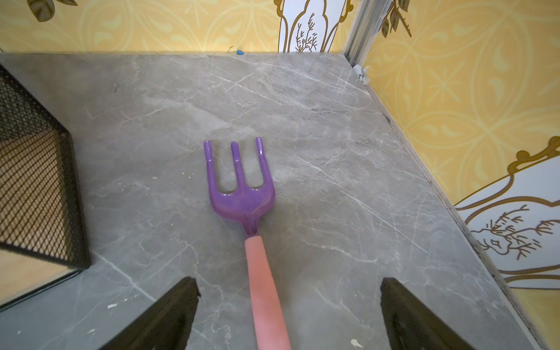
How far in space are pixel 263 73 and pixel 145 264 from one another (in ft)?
1.026

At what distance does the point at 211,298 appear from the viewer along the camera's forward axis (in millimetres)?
175

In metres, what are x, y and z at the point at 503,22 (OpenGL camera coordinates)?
(0.265, 0.175, -0.238)

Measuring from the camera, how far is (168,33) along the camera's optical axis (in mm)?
344

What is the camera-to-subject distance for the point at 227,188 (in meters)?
0.229

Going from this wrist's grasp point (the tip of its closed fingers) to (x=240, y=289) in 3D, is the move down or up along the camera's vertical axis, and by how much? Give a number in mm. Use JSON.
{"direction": "down", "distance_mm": 47}

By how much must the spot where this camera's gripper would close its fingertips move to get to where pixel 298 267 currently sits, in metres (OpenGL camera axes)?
(0.013, -0.036, -0.105)

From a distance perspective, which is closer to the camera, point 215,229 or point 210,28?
point 215,229

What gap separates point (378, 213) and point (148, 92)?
355 mm

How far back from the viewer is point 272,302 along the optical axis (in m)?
0.171

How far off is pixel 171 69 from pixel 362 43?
15.35 inches

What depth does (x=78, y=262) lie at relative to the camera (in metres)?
0.165

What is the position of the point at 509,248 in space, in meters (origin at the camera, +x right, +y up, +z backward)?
(0.297, -0.091, -0.261)

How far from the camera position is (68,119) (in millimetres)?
239

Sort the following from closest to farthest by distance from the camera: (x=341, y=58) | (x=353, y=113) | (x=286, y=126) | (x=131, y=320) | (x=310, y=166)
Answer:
(x=131, y=320), (x=310, y=166), (x=286, y=126), (x=353, y=113), (x=341, y=58)

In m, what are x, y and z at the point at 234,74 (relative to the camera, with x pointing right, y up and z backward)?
(-0.088, 0.163, -0.338)

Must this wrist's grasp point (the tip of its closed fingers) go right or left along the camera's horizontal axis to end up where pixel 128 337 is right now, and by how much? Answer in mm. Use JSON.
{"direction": "left", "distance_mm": 52}

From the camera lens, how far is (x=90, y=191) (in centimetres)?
20.1

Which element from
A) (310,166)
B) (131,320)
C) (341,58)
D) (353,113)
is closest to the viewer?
(131,320)

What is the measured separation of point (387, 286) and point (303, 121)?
25.3 cm

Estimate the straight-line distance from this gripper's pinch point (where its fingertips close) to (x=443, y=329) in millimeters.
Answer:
60

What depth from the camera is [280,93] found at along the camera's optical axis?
1.095 feet

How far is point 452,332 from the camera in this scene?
6.3 cm

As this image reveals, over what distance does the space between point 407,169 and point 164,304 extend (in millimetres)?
323

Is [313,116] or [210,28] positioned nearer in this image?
[313,116]

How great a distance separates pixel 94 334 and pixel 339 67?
0.484 meters

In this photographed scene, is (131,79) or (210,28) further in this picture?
(210,28)
